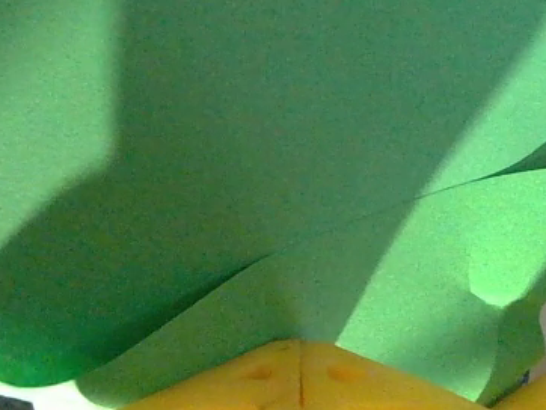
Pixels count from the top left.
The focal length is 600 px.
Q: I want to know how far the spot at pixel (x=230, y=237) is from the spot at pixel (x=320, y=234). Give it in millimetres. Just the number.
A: 15
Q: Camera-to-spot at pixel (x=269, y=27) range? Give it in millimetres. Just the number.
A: 72
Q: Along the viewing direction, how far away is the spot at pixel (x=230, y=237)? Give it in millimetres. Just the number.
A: 81
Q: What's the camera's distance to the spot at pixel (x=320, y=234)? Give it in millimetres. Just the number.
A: 89
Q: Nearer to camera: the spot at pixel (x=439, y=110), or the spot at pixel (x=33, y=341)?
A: spot at pixel (x=33, y=341)
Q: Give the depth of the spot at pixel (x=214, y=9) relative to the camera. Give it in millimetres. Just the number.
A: 67
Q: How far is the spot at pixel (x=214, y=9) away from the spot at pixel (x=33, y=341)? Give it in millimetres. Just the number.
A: 44
